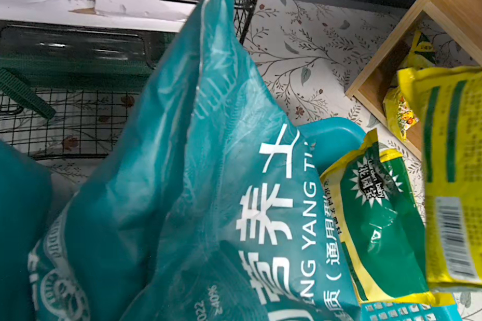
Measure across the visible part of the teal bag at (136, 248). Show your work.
Physical span ≈ 13.9 cm
Edges: (30, 264), (332, 220)
Span in pixels = sqrt((332 - 30)^2 + (264 - 220)^2) = 305 px
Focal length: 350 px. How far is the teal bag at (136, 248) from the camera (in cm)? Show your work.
Distance = focal length * physical span / span in pixels = 350 * 13.9 / 305 = 16.0 cm
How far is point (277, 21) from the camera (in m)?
0.526
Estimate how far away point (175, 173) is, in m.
0.122
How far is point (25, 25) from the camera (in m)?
0.243
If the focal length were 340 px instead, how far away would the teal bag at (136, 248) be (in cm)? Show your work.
Distance = focal length * physical span / span in pixels = 340 * 13.9 / 305 = 15.5 cm
